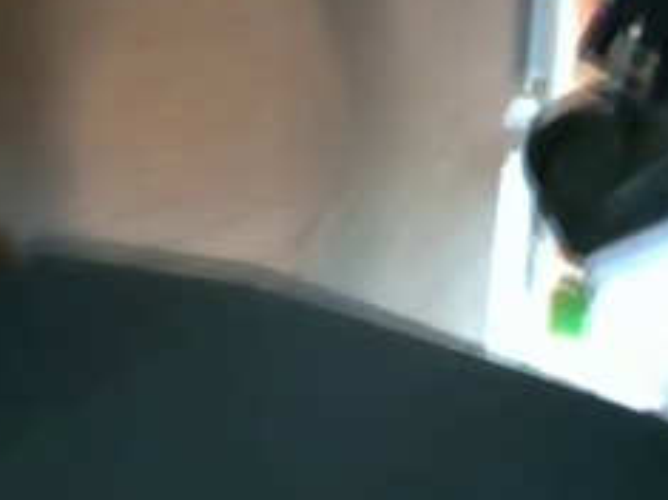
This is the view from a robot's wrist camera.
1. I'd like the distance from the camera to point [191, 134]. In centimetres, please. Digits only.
39.1
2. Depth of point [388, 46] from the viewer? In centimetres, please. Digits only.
61.0
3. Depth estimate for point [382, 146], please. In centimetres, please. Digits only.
63.0
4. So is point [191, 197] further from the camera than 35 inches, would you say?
Nope.
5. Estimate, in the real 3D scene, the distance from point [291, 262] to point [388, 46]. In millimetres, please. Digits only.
184
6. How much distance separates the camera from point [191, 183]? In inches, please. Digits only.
15.6
